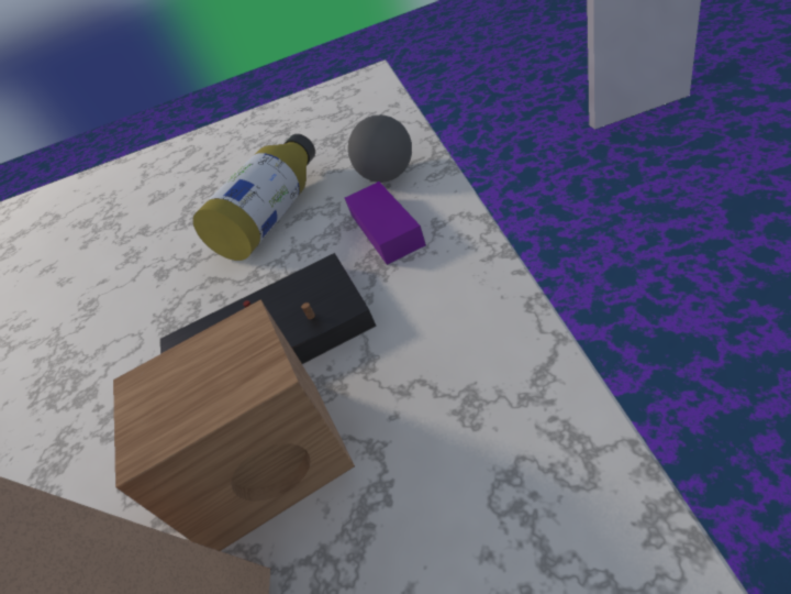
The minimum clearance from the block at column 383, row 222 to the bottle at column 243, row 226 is 58mm.
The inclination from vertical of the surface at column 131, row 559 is 20 deg.
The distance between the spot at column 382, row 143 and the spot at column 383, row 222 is 82mm.
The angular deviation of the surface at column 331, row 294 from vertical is 90 deg.
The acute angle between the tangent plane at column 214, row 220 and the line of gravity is 0 deg.
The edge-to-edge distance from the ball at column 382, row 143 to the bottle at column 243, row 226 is 46mm.
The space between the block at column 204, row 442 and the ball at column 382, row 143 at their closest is 201mm.
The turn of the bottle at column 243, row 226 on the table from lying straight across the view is 69 deg.
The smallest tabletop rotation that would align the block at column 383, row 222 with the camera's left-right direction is 67 deg.
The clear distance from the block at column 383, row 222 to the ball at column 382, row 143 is 10mm.
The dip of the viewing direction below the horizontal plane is 41 deg.
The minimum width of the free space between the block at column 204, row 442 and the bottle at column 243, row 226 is 153mm.
